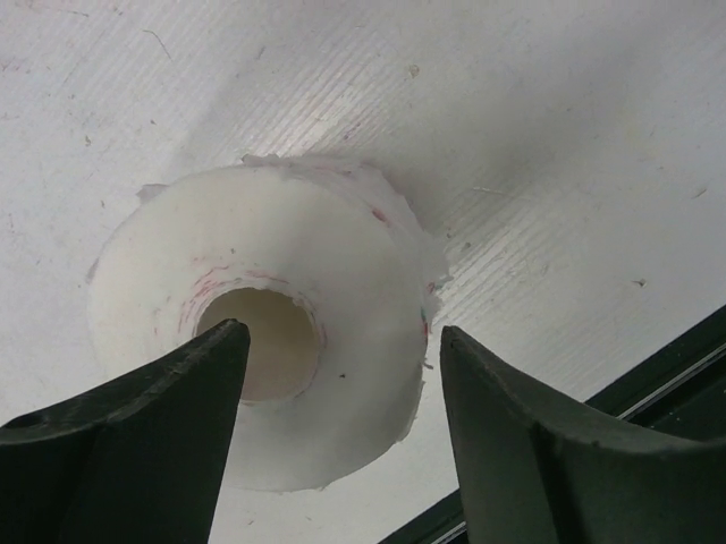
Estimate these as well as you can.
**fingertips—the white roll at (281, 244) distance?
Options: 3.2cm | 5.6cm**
3.2cm

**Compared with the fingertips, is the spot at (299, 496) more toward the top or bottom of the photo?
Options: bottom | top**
bottom

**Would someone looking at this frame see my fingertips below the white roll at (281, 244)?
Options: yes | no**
yes

